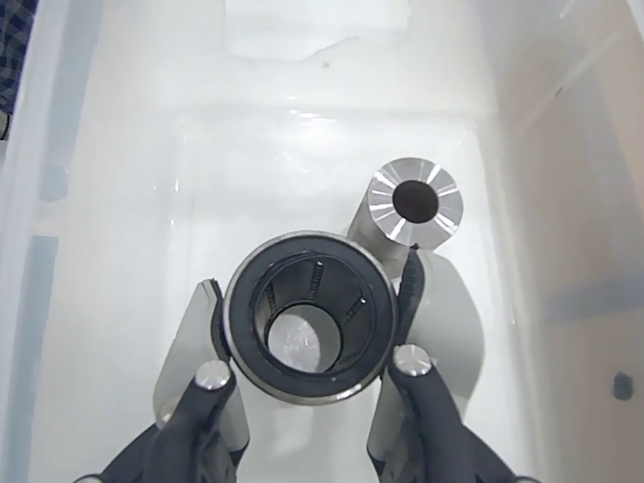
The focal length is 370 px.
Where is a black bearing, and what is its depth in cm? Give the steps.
Position in the image: (249, 305)
Opposite edges: (311, 231), (311, 405)
Size in the image = 405 - 231 = 174 px
True size ~ 5.1 cm
Distance = focal length * true size / size in the image = 370 * 5.1 / 174 = 10.8 cm
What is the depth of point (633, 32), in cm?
11.7
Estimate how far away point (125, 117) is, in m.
0.150
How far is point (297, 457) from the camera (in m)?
0.163
